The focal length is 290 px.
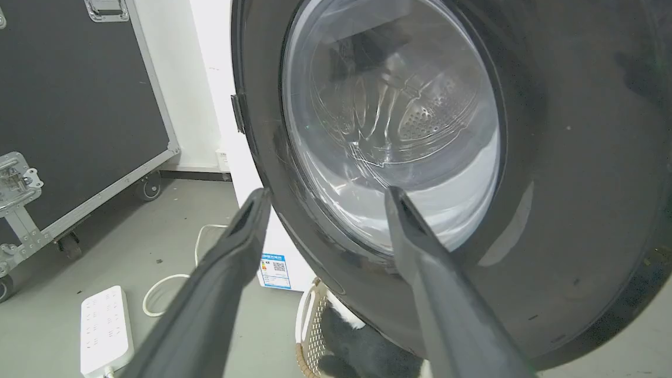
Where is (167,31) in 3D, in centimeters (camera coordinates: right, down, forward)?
(-61.1, -57.1, 99.7)

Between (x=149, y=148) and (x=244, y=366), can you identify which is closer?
(x=244, y=366)

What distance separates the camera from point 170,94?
3.694 feet

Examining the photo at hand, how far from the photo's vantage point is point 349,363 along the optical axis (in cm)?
51.6

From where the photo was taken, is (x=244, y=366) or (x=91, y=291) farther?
(x=91, y=291)

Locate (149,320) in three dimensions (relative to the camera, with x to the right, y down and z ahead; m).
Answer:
(-0.447, 0.315, 0.684)

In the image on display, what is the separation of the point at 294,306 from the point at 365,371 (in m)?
0.257

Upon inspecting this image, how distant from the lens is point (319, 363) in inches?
21.40

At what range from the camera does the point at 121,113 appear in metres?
0.960

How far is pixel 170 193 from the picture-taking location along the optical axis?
1.240 metres

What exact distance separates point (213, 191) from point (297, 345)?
93.8cm

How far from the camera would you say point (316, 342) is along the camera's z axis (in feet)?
1.793

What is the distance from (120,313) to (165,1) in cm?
98.9

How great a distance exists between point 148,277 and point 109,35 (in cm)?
78.1

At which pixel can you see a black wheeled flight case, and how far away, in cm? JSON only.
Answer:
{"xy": [49, 92], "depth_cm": 73.4}

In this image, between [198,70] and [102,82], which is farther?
[198,70]

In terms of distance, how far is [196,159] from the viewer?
127.1 cm

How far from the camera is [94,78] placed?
857mm
